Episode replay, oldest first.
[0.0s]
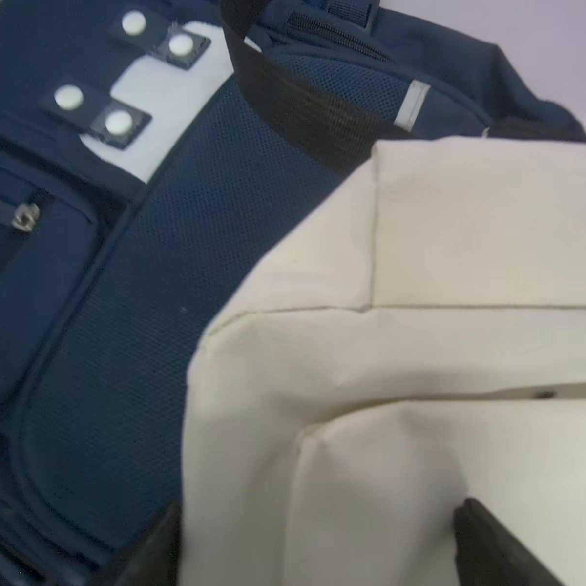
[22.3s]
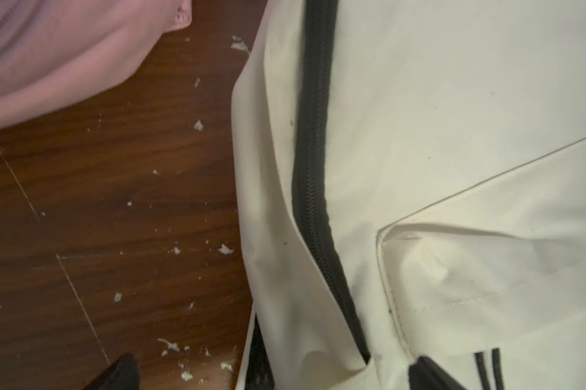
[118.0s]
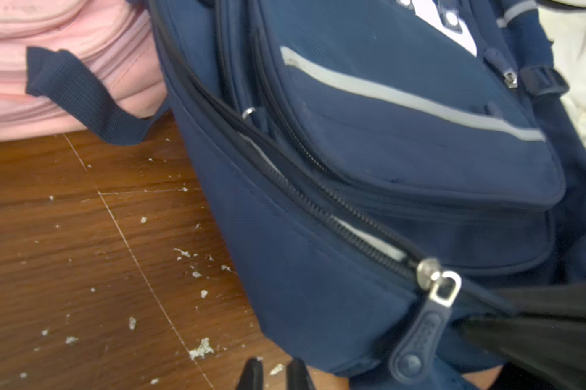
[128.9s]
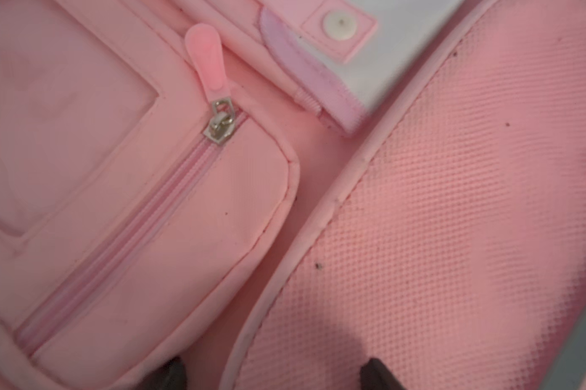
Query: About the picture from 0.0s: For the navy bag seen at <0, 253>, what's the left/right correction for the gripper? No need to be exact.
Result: Around 13 cm left.
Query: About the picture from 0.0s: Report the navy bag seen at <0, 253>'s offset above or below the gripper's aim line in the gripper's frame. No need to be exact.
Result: 4 cm up.
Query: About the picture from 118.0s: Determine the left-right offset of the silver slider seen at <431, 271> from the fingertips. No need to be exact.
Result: Roughly 6 cm right for the silver slider seen at <431, 271>.
